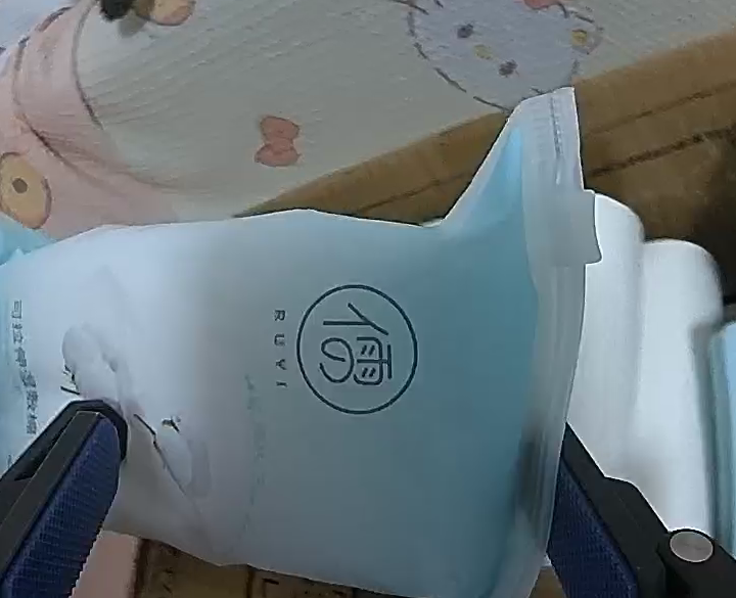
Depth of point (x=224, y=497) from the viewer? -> Approx. 124 mm.
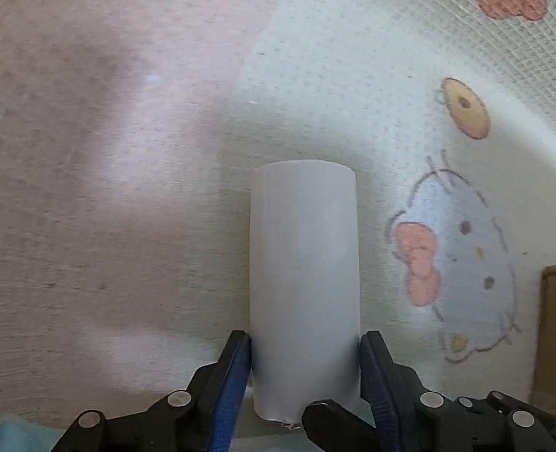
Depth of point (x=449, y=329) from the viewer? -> Approx. 161 mm.
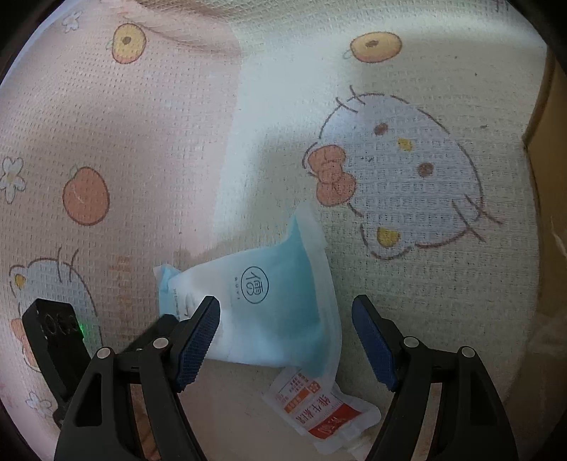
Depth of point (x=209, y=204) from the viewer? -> Approx. 227 mm.
